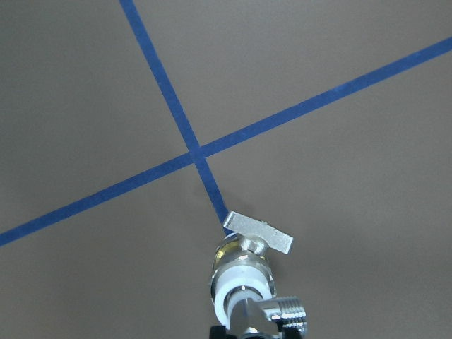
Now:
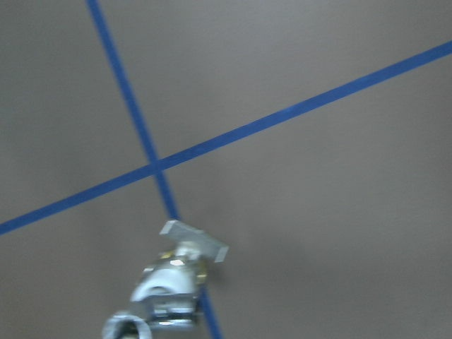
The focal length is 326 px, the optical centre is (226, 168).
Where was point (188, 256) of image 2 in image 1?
[253, 249]
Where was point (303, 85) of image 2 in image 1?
[354, 61]
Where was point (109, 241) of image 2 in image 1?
[149, 237]
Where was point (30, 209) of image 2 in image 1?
[59, 206]
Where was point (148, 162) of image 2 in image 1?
[188, 150]
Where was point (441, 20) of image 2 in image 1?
out of view
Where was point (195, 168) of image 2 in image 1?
[241, 154]
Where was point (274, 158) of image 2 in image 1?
[325, 140]
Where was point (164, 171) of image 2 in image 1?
[207, 159]
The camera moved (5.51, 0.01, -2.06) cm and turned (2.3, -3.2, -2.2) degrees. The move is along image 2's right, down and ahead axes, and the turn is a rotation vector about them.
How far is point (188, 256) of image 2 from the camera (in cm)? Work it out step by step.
Same point in image 1: (253, 249)
Lens distortion: small
Without the rotation = (253, 249) rotated by (-2.3, 3.2, 2.2) degrees = (268, 265)
Shift in x = 268 − 188 = 80 px
Pixels from centre = 268 − 226 = 42 px
Depth = (focal length × move right − pixels from centre × move ahead) ÷ shift = (326 × 5.51 − 42 × (-2.06)) ÷ 80 = (1796.26 − (-86.52)) ÷ 80 = 1882.78 ÷ 80 = 23.5 cm
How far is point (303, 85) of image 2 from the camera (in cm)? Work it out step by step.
Same point in image 1: (354, 61)
Lens distortion: small
Without the rotation = (354, 61) rotated by (-2.3, 3.2, 2.2) degrees = (378, 78)
Shift in x = 378 − 303 = 75 px
Pixels from centre = 378 − 226 = 152 px
Depth = (focal length × move right − pixels from centre × move ahead) ÷ shift = (326 × 5.51 − 152 × (-2.06)) ÷ 75 = (1796.26 − (-313.12)) ÷ 75 = 2109.38 ÷ 75 = 28.1 cm
